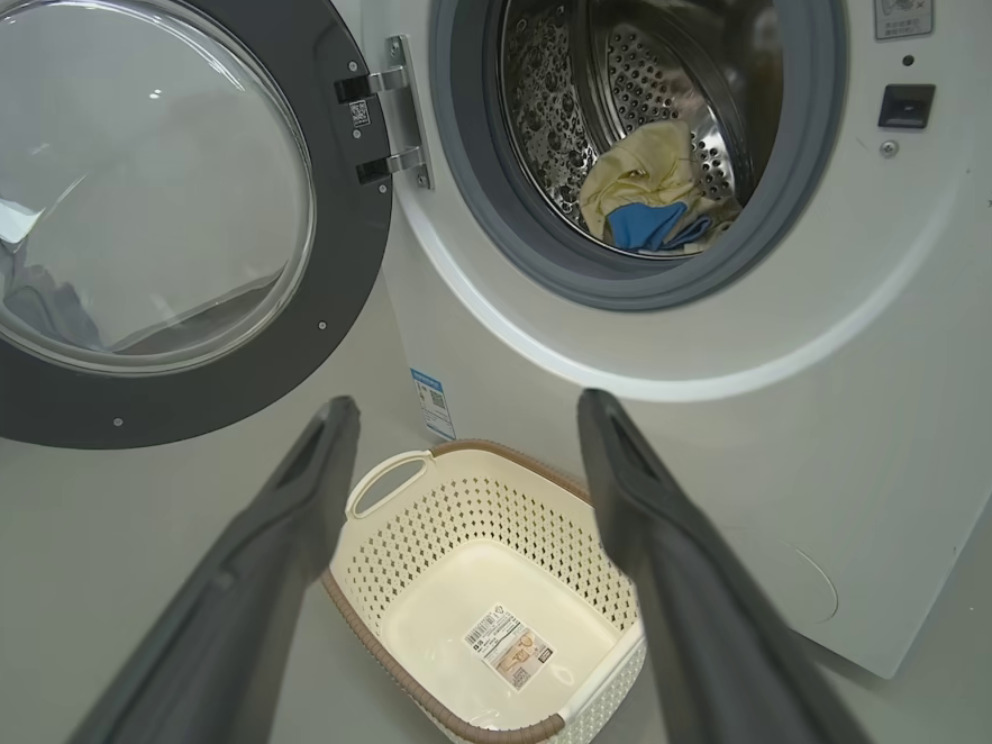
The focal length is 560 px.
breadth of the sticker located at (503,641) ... 50 mm
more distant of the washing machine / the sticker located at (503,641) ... the sticker
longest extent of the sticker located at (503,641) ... 72 mm
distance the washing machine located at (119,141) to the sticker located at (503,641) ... 533 mm
